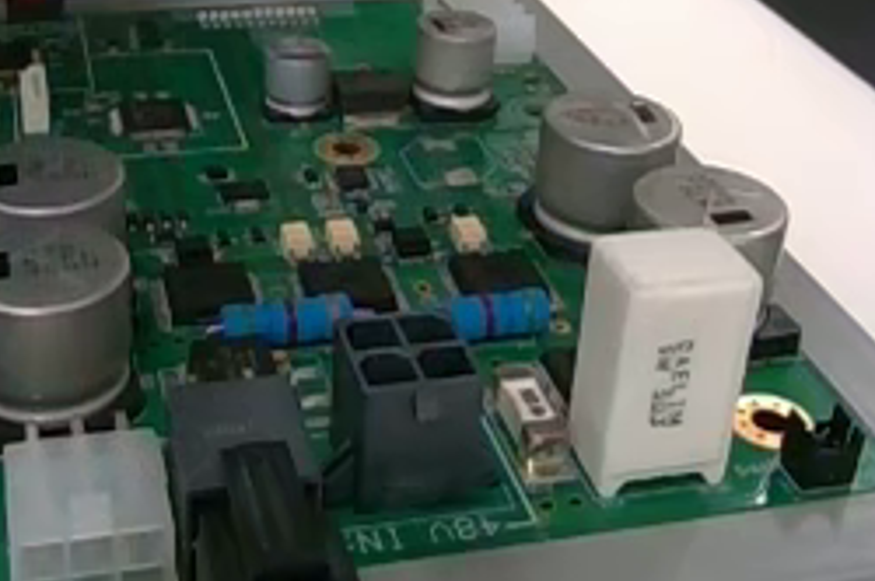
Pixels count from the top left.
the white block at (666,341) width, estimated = 1.6 cm
